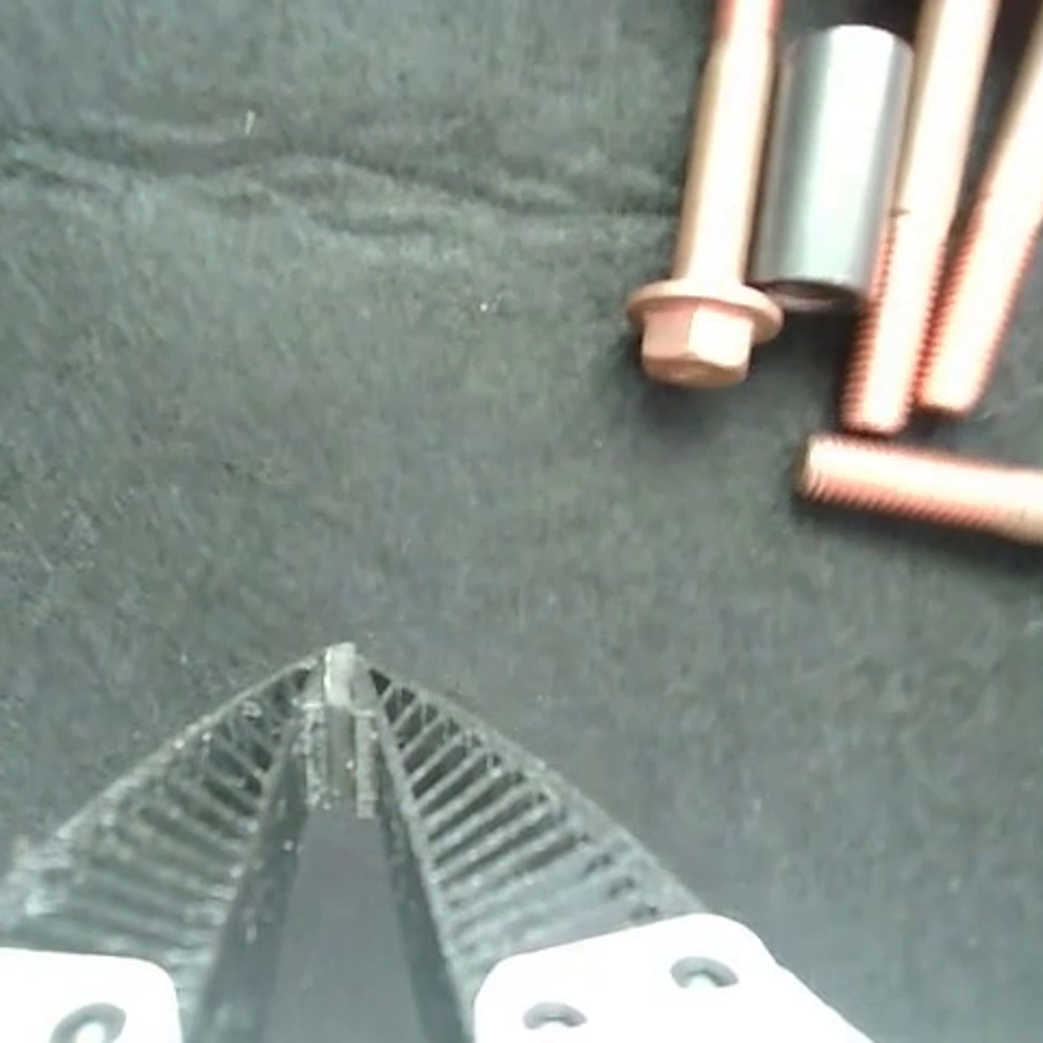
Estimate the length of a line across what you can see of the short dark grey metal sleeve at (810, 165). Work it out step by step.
Actual span: about 1.9 cm
Opposite edges: (765, 158), (893, 179)
Span in the image = sqrt((893 - 765)^2 + (179 - 158)^2) = 130 px
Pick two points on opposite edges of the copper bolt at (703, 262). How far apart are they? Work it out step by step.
Actual span: about 4.8 cm
Opposite edges: (702, 79), (704, 385)
Span in the image = sqrt((704 - 702)^2 + (385 - 79)^2) = 306 px
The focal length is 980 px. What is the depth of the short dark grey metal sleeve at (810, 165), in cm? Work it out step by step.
Depth = focal length * actual span / span in the image = 980 * 1.9 / 130 = 14.3 cm
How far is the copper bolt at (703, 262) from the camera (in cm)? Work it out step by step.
Depth = focal length * actual span / span in the image = 980 * 4.8 / 306 = 15.4 cm
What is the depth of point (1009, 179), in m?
0.146
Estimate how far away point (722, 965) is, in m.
0.078
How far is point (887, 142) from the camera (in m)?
0.143
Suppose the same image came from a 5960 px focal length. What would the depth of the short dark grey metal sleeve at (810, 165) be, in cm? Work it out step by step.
Depth = focal length * actual span / span in the image = 5960 * 1.9 / 130 = 87.1 cm
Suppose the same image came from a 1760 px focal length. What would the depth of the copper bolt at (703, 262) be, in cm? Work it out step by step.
Depth = focal length * actual span / span in the image = 1760 * 4.8 / 306 = 27.6 cm
